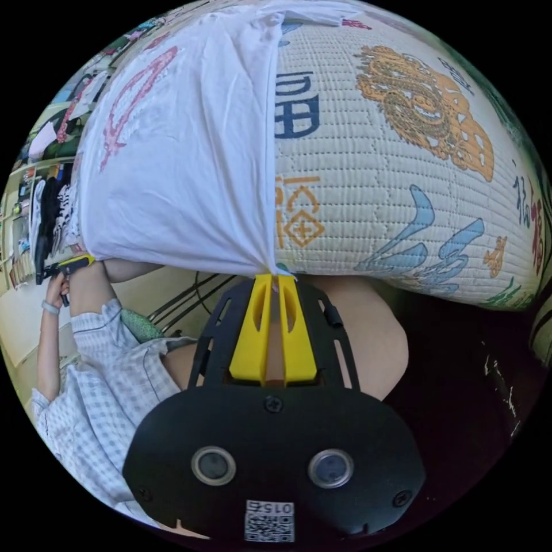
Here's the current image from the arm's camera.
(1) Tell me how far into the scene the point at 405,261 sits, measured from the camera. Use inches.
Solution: 4.8 inches
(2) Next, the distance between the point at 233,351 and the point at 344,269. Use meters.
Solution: 0.135 meters
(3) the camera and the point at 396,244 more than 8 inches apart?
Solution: no
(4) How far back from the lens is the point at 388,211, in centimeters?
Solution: 10.8 centimeters
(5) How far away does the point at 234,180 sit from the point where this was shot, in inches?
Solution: 5.1 inches
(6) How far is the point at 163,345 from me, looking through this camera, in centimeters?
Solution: 23.4 centimeters
